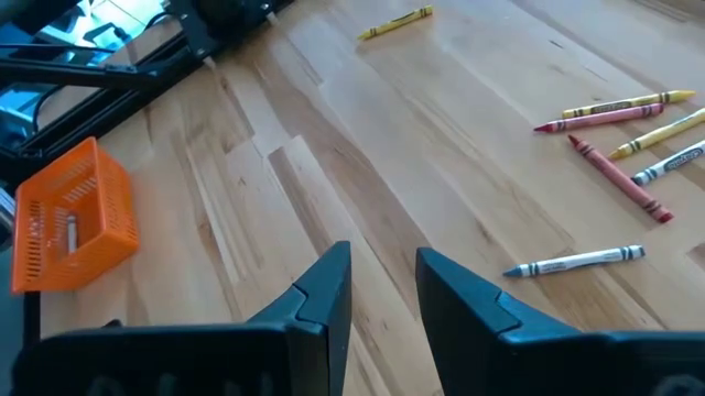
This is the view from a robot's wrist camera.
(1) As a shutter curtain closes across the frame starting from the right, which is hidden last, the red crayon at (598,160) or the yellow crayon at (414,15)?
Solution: the yellow crayon
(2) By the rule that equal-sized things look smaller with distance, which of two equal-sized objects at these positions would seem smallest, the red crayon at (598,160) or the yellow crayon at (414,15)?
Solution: the yellow crayon
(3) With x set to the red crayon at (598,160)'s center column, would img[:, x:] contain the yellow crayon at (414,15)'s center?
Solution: no
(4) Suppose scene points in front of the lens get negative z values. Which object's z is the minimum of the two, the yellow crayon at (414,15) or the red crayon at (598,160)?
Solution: the yellow crayon
